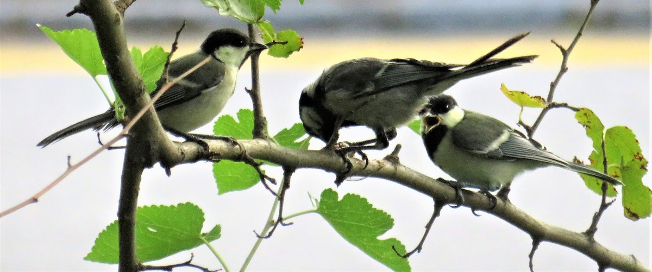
| the bare twig located at (255, 94) depth | 50.1 cm |
| the bird with raised tail located at (384, 94) farther than the serrated green leaf located at (154, 233) by | 14.1 cm |
| range to pixel (192, 230) | 46.7 cm |
| distance camera to pixel (406, 120) | 61.6 cm |
